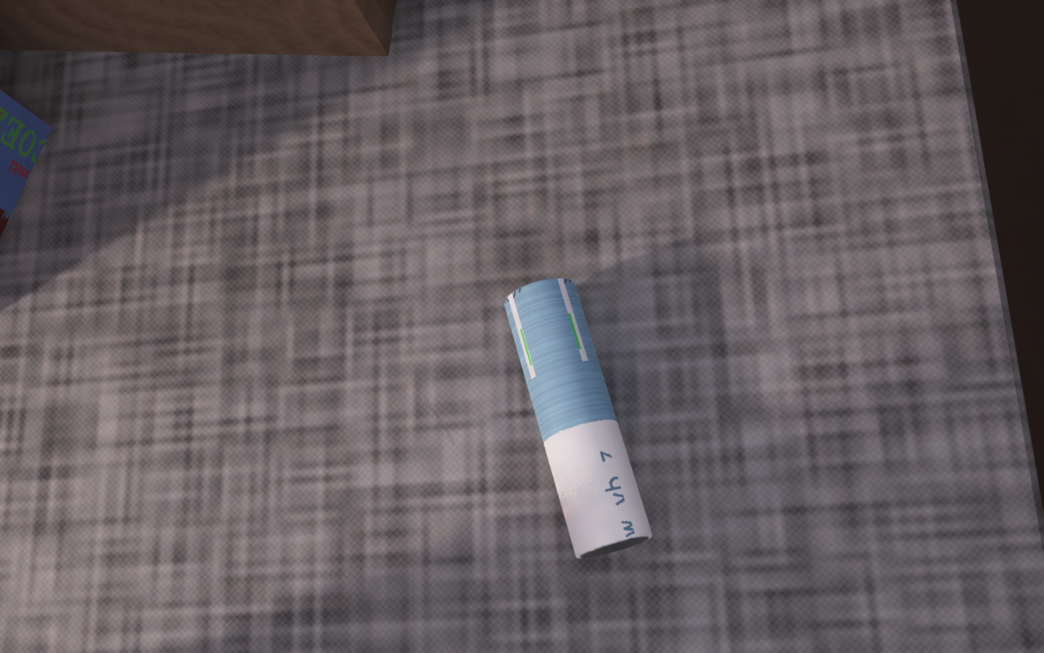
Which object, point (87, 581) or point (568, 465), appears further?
point (87, 581)

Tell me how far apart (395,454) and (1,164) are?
0.144 metres

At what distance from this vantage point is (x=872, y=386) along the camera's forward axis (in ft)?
0.851

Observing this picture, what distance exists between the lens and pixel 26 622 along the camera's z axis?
11.21 inches

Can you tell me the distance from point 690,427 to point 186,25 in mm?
179

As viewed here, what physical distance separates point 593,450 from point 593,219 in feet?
0.217

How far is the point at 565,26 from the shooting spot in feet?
0.992

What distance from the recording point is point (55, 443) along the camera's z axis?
0.976 ft

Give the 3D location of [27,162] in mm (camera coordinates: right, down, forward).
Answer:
(-145, -48, 320)

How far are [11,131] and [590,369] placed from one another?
182 mm

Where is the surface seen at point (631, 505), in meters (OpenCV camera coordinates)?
(0.025, 0.041, 0.248)

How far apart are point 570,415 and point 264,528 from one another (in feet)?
0.285

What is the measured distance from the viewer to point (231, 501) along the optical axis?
28.3 cm

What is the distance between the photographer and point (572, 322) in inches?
10.29

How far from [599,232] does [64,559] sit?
165 millimetres

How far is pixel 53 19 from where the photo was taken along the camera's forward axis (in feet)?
1.035

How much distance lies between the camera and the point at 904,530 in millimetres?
249

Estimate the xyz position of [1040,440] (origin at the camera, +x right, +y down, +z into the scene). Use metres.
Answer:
(0.319, 0.070, 0.672)

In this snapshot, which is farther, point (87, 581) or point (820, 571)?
point (87, 581)

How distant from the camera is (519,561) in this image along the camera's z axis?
264 millimetres
